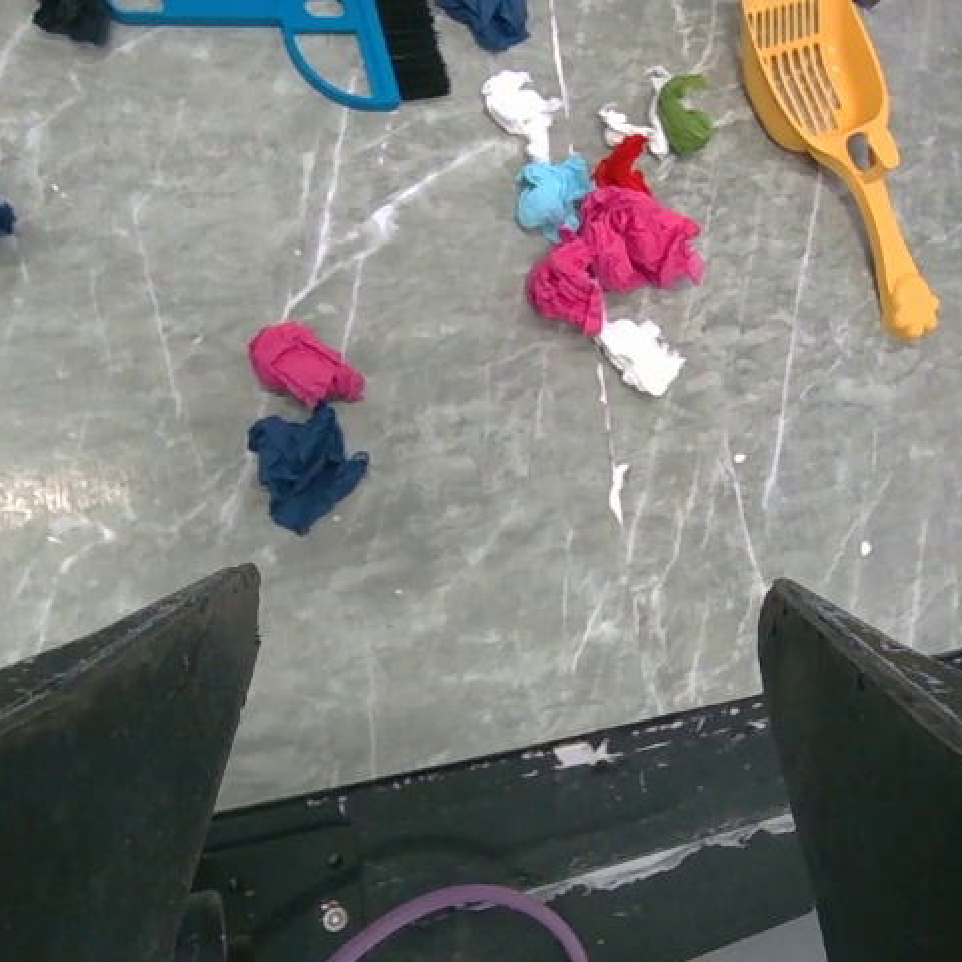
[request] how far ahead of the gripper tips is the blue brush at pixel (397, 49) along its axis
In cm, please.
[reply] 36.9cm
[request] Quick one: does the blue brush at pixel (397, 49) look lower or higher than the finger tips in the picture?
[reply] Higher
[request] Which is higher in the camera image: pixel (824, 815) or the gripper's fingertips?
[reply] The gripper's fingertips
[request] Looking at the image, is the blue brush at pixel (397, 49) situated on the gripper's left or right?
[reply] Left
